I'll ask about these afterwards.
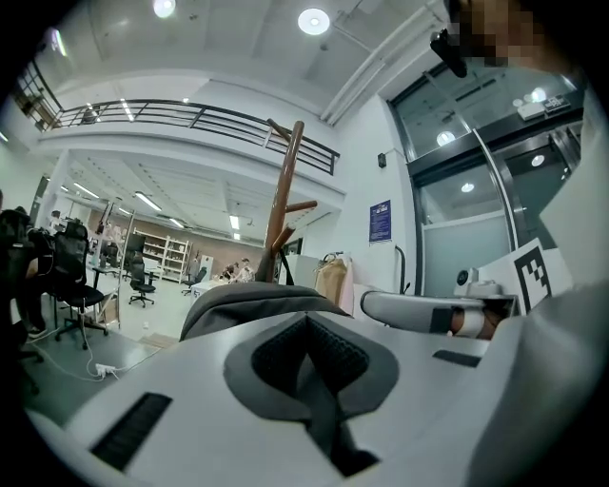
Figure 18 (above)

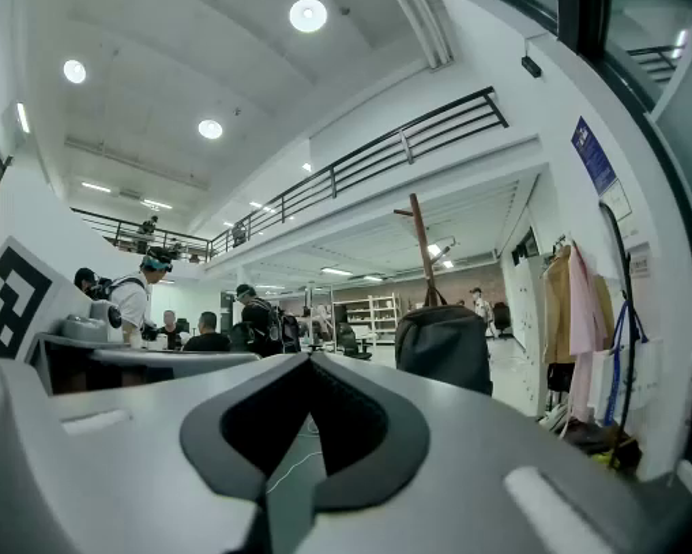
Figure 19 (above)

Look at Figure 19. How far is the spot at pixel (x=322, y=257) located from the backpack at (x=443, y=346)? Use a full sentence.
The estimated distance from the backpack at (x=443, y=346) to the spot at pixel (x=322, y=257) is 4.33 meters.
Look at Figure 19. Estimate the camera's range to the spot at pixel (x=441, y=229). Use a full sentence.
The spot at pixel (x=441, y=229) lies at roughly 3.89 meters from the camera.
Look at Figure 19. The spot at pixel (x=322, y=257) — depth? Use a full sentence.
The range from the camera to the spot at pixel (x=322, y=257) is 4.80 meters.
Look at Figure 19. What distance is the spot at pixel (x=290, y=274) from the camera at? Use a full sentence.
Relative to the camera, the spot at pixel (x=290, y=274) sits at a depth of 5.34 meters.
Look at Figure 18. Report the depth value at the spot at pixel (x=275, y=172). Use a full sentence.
From where the picture was taken, the spot at pixel (x=275, y=172) is about 1.89 meters away.
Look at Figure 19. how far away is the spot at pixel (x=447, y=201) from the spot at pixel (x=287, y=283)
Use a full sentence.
distance from the spot at pixel (x=287, y=283) to the spot at pixel (x=447, y=201) is roughly 4.22 meters
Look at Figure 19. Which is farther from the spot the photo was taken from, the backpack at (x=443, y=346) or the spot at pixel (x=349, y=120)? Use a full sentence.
Of the pair the backpack at (x=443, y=346) and the spot at pixel (x=349, y=120), the one farther out is the spot at pixel (x=349, y=120).
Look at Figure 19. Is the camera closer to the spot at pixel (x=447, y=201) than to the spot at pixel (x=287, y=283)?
yes
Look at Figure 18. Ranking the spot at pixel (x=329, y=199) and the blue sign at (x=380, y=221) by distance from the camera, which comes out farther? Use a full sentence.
Between the spot at pixel (x=329, y=199) and the blue sign at (x=380, y=221), the more distant from the lens is the spot at pixel (x=329, y=199).
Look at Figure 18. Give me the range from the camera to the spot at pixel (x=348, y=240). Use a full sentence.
From the lens, the spot at pixel (x=348, y=240) is about 1.97 meters away.
